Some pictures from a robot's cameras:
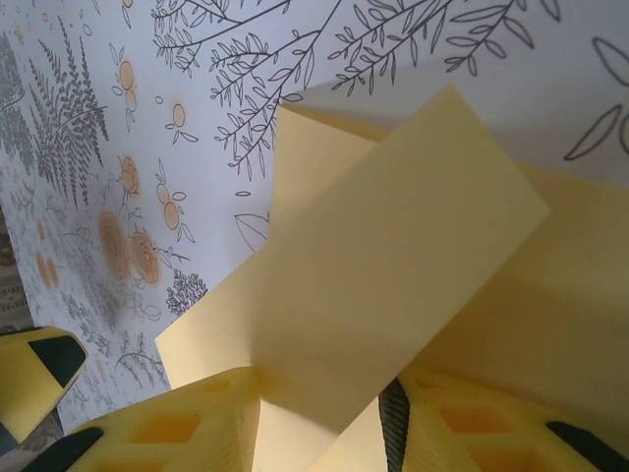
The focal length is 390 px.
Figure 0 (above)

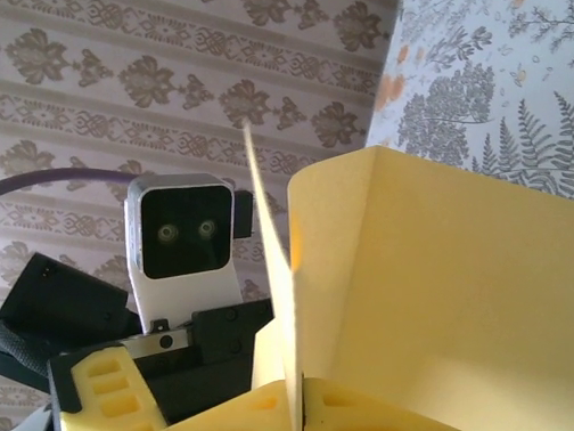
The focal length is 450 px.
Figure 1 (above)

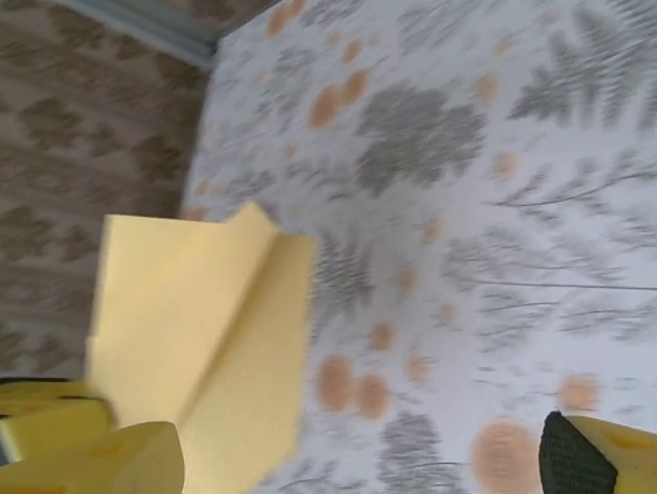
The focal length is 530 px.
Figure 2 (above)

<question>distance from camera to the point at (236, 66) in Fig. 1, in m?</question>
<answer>0.615 metres.</answer>
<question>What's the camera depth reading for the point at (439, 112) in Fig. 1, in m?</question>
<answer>0.420 metres.</answer>
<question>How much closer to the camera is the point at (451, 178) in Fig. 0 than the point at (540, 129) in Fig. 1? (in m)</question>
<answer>0.224 metres.</answer>
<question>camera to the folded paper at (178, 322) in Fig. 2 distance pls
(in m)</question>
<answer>0.228 metres.</answer>
